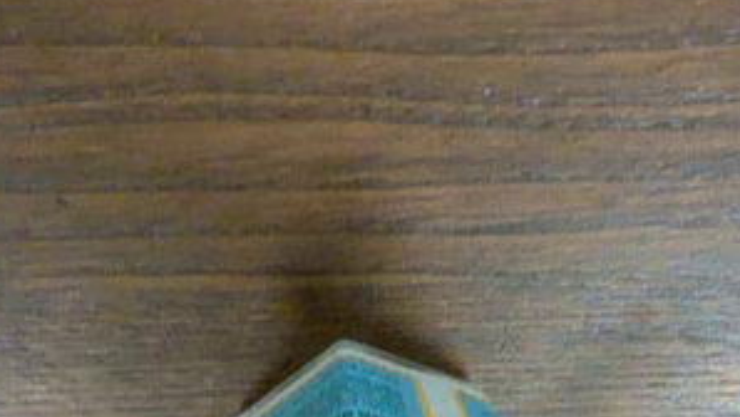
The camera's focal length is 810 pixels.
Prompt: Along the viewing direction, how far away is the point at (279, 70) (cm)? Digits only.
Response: 11.6

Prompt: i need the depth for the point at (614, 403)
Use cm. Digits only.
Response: 12.7

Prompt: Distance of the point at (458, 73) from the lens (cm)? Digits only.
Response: 11.7

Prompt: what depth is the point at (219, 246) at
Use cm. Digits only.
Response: 11.9

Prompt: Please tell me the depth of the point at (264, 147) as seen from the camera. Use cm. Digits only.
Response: 11.7

